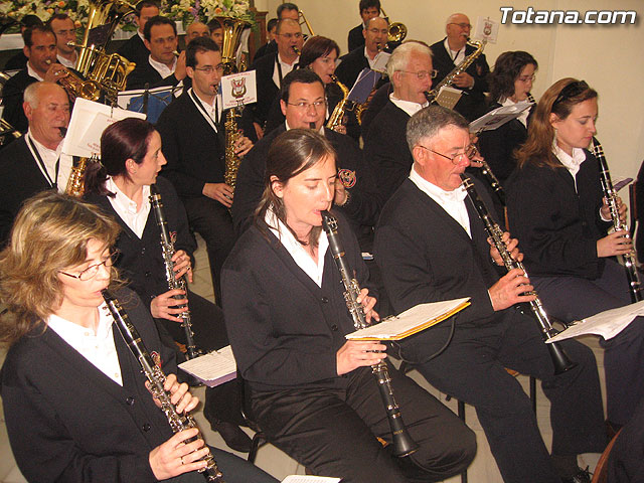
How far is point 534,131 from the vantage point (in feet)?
11.1

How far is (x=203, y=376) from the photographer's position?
2326 mm

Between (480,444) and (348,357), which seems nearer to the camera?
(348,357)

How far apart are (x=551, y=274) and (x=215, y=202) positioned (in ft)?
8.02

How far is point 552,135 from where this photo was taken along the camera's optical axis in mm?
3334

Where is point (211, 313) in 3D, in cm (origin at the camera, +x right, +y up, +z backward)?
(-64, -41, -321)

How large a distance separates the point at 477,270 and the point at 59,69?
3.71 meters

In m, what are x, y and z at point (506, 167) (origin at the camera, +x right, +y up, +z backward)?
(1.51, 0.60, -4.54)

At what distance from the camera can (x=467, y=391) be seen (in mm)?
2471

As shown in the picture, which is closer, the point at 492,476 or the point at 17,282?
the point at 17,282

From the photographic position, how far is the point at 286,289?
2.27 meters

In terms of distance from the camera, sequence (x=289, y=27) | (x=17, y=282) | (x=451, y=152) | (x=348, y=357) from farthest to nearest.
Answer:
(x=289, y=27)
(x=451, y=152)
(x=348, y=357)
(x=17, y=282)

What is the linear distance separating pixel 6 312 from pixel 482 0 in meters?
7.29

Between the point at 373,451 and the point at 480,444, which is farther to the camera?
the point at 480,444

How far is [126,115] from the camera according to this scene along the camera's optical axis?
3295 mm

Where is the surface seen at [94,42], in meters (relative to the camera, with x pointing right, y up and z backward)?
(-1.92, 1.67, -4.68)

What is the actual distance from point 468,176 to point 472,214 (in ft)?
0.70

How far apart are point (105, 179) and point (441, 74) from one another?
4.73 metres

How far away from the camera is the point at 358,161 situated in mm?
3676

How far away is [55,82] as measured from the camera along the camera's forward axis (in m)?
4.41

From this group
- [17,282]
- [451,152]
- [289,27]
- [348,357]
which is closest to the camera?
[17,282]

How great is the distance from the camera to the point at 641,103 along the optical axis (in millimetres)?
5258

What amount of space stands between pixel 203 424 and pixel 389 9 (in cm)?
719
